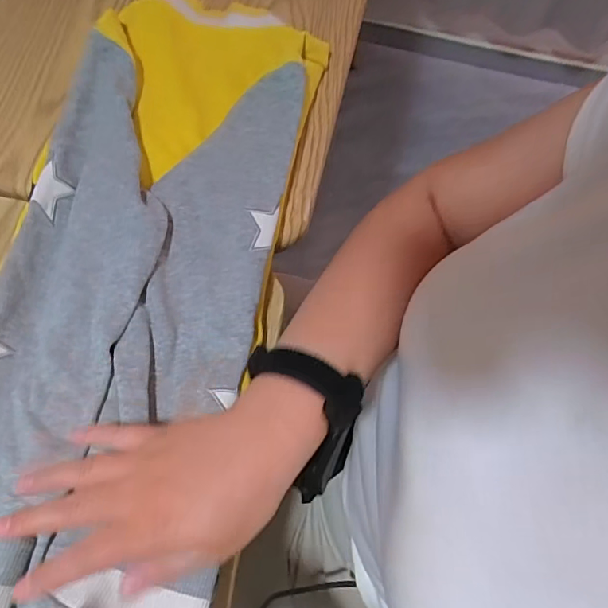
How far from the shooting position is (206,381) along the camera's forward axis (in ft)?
1.116

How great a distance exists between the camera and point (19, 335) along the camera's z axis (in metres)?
0.341

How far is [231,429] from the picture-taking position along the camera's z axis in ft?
0.862

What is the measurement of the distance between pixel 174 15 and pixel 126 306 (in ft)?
1.009

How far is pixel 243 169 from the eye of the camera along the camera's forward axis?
409mm

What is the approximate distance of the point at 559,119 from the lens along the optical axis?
28.8 cm

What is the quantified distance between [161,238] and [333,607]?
14.83 inches

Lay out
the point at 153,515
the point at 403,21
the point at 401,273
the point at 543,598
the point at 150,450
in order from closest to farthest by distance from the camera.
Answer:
the point at 543,598 < the point at 153,515 < the point at 150,450 < the point at 401,273 < the point at 403,21

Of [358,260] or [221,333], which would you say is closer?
[358,260]

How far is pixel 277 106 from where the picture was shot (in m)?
0.430

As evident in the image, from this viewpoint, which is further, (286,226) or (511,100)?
(511,100)

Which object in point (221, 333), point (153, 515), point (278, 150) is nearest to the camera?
point (153, 515)

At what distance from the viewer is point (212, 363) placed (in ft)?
1.146

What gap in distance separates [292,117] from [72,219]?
0.205 m

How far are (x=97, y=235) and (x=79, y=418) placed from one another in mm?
139

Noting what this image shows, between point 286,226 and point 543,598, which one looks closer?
point 543,598

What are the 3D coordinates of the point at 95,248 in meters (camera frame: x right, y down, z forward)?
(-0.163, -0.042, 0.354)

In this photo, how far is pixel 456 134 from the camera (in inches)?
61.82

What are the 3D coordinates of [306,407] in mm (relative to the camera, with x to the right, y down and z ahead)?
(0, 59, 269)

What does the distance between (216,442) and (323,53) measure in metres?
0.395

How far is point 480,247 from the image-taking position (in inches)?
11.08

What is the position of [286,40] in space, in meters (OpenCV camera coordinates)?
(-0.021, -0.247, 0.467)

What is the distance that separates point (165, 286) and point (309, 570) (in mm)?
326
